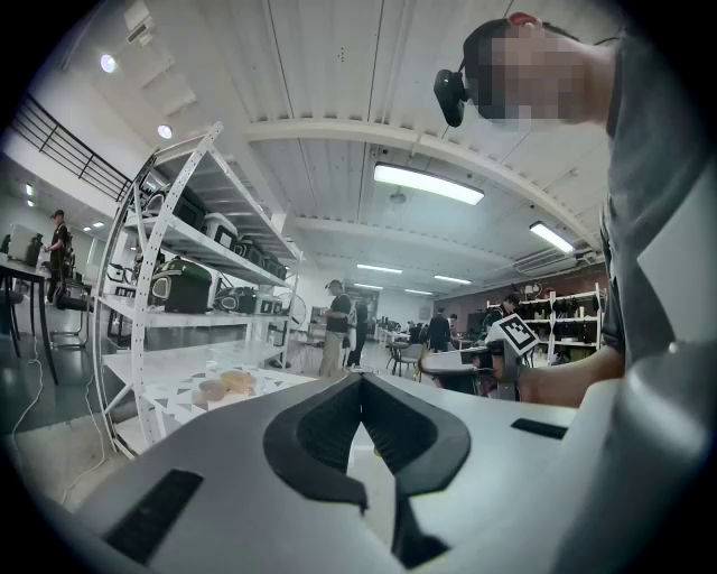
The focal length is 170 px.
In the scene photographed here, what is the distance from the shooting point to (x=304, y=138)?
4.722 ft

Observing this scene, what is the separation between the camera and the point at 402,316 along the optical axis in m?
4.78

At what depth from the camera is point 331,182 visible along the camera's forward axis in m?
2.12

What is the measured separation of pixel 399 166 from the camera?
141.1 cm

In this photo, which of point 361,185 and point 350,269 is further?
point 350,269

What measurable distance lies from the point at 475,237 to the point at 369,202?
7.094 feet

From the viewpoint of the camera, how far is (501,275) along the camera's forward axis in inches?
156.30

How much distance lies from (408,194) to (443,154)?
90.4 cm

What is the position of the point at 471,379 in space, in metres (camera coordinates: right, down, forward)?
(0.170, 0.141, 0.213)

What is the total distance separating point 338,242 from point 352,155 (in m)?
2.44

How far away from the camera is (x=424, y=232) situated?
309.0 cm

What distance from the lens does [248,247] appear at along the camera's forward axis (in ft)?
3.98

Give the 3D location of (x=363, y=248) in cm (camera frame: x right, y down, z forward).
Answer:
(9.0, -95.7, 412.7)

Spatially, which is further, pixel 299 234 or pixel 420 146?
pixel 299 234

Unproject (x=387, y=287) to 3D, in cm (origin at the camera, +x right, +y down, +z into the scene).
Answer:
(78.7, 1.8, 486.4)

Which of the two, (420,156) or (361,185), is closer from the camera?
(420,156)

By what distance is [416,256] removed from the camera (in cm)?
408.3

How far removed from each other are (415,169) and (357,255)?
128.84 inches

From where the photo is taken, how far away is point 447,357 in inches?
8.85

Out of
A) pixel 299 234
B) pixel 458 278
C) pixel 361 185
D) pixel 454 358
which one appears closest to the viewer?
pixel 454 358

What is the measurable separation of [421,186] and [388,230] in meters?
1.60

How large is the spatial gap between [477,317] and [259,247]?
5.55 meters

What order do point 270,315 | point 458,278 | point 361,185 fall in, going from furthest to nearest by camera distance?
point 458,278
point 361,185
point 270,315
